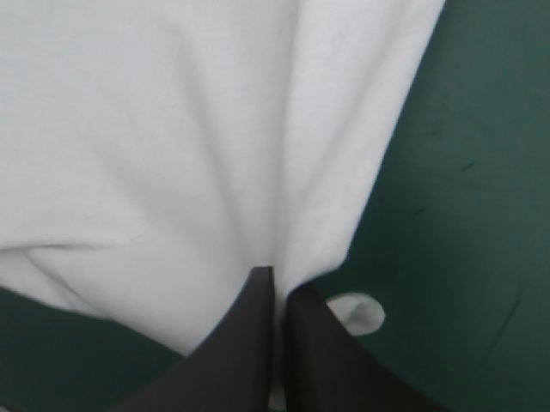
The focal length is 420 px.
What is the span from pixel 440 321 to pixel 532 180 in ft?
0.258

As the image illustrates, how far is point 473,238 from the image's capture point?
203 mm

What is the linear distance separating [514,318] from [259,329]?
164 mm

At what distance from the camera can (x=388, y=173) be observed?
0.697 feet

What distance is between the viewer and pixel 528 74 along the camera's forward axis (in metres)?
0.195

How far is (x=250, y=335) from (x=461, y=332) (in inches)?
6.28

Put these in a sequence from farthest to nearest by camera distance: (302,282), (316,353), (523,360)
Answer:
1. (523,360)
2. (302,282)
3. (316,353)

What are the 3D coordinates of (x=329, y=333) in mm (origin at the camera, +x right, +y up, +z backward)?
(11, -29, -84)

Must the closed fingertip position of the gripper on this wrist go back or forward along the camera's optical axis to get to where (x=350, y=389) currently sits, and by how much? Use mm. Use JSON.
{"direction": "back", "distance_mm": 57}

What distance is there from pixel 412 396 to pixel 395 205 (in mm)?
156

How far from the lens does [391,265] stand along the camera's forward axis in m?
0.213

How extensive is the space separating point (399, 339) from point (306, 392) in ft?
0.547

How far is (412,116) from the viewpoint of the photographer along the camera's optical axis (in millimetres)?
209

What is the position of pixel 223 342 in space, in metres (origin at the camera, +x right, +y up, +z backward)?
(-0.009, -0.029, -0.080)

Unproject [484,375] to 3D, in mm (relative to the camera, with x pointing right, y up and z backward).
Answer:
(99, -90, -202)

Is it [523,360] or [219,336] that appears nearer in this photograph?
[219,336]

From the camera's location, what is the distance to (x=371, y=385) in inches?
2.61

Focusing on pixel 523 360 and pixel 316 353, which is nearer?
pixel 316 353

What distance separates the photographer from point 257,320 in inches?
3.49

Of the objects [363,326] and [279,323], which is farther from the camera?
[363,326]

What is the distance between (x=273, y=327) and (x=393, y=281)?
12.8 cm

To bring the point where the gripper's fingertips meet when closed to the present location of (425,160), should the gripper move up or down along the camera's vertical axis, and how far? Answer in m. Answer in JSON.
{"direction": "up", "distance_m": 0.044}

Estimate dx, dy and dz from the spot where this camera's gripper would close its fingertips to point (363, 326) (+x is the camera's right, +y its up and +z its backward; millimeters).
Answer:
(42, -37, -87)

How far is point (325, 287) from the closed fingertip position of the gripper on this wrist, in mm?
105

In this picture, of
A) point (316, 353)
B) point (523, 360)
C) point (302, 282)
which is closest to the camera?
point (316, 353)

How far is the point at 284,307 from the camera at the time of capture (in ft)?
0.335

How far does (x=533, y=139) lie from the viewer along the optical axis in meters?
0.195
